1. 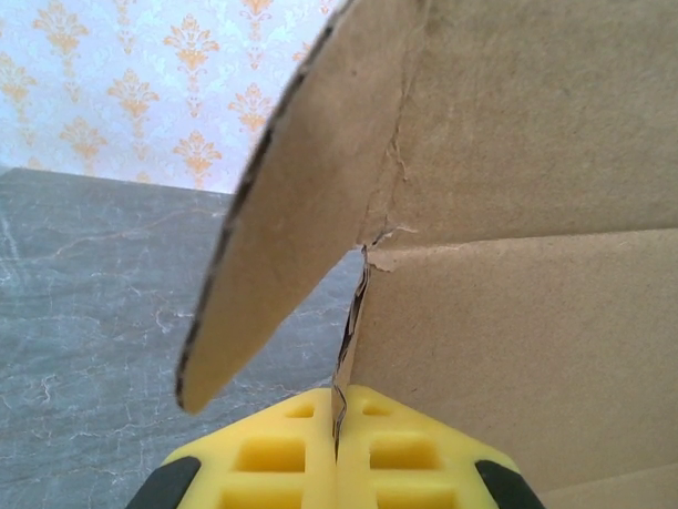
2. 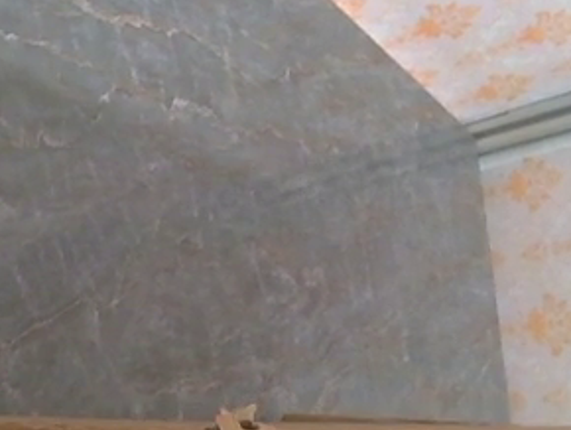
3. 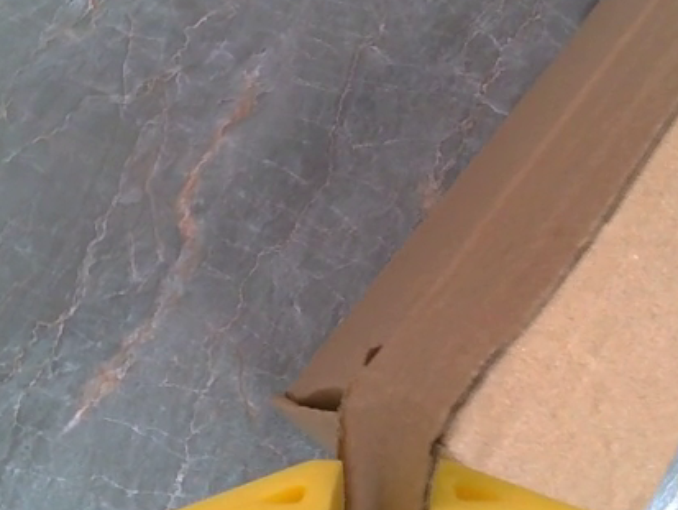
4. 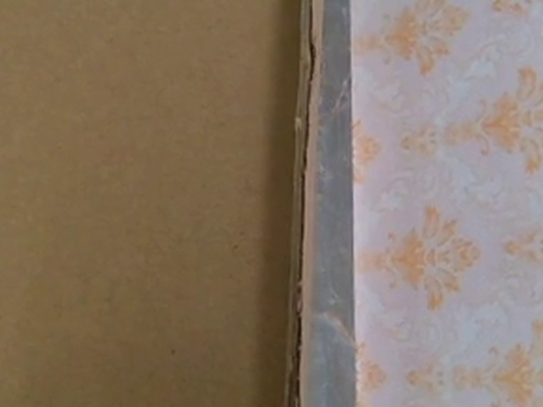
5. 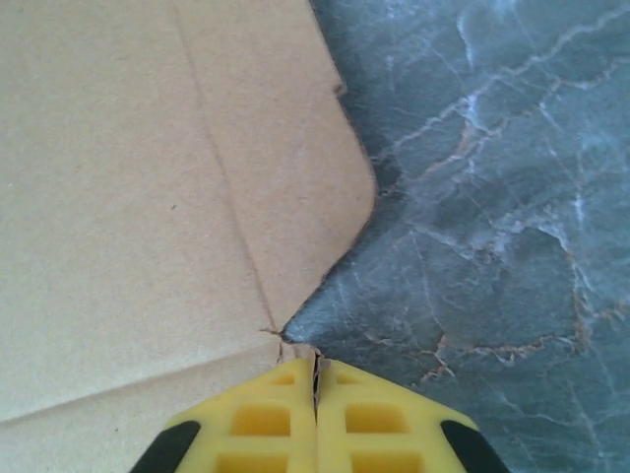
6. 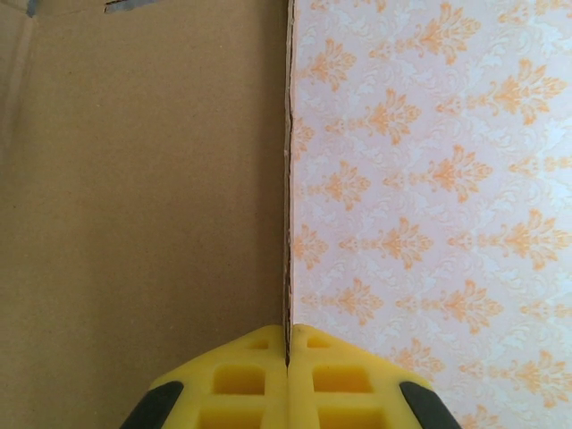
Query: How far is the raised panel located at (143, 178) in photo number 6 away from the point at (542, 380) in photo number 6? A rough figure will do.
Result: 422 millimetres.
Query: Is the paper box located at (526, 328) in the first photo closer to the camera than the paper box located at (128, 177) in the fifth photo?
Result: Yes.
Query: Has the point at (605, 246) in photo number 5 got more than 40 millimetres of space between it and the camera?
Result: Yes.
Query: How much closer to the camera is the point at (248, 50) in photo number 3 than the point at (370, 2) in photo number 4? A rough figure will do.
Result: 167 millimetres.
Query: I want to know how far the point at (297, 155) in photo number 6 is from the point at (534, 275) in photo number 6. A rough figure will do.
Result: 287 millimetres.
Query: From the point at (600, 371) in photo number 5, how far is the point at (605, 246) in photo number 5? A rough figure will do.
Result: 27 millimetres.
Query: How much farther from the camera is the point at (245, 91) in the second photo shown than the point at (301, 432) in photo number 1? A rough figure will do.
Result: 368 millimetres.
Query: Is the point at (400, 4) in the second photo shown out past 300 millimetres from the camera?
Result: Yes.
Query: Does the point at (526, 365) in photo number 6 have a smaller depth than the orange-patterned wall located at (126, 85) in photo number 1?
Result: Yes.
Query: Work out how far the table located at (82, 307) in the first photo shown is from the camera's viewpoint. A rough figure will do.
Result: 345 millimetres.
